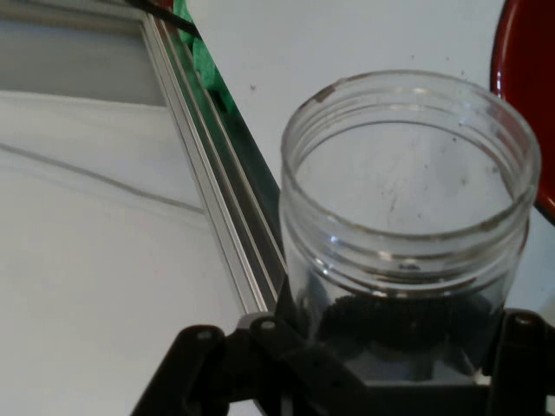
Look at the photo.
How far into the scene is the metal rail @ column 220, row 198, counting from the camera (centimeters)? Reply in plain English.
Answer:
From the viewpoint of this photo, the metal rail @ column 220, row 198 is 71.4 centimeters away.
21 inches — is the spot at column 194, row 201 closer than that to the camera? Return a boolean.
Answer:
False
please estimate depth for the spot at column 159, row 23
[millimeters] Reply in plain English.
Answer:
The distance from the camera to the spot at column 159, row 23 is 1052 millimeters.
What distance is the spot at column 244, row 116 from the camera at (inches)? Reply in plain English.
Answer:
Measured from the camera, the spot at column 244, row 116 is 24.4 inches away.
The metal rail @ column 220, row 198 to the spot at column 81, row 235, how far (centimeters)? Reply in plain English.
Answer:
Straight-line distance, the metal rail @ column 220, row 198 to the spot at column 81, row 235: 18.8 centimeters.
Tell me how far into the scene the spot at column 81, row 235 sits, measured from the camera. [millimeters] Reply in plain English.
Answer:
The spot at column 81, row 235 lies at roughly 694 millimeters from the camera.
